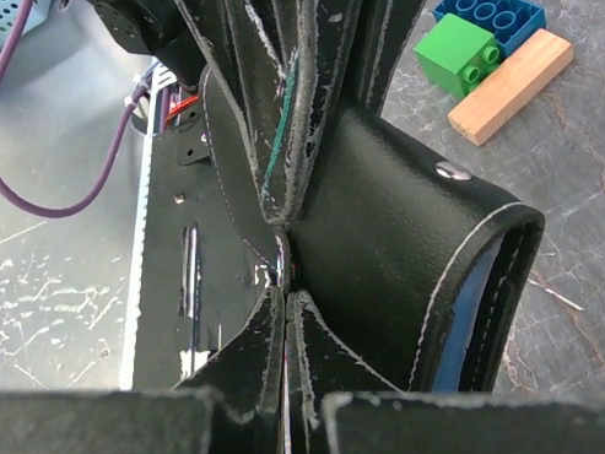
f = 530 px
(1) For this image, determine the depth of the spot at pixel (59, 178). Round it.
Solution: 53 centimetres
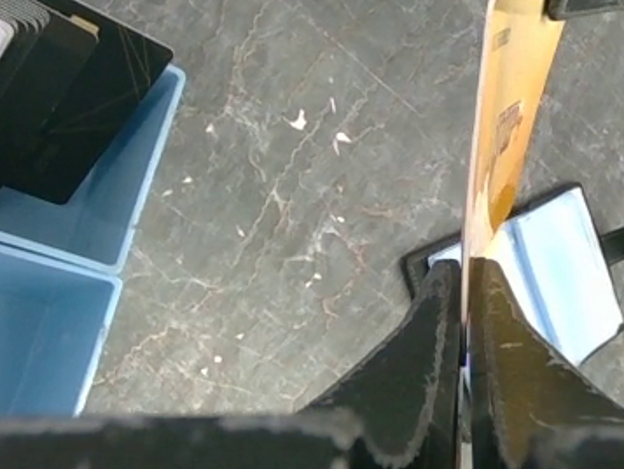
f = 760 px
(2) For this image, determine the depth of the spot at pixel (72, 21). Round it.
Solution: 25 centimetres
